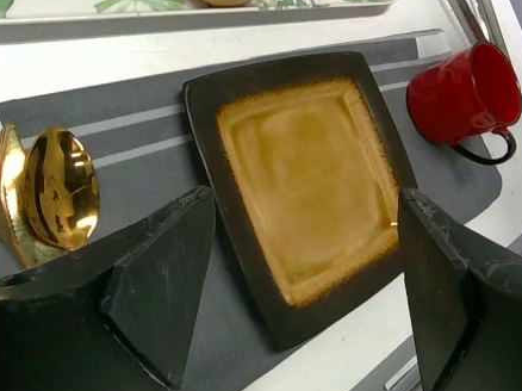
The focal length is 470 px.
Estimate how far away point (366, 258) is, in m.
0.39
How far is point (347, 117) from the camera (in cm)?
42.5
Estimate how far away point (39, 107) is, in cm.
27.1
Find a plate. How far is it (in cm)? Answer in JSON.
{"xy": [204, 111], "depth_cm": 31.8}
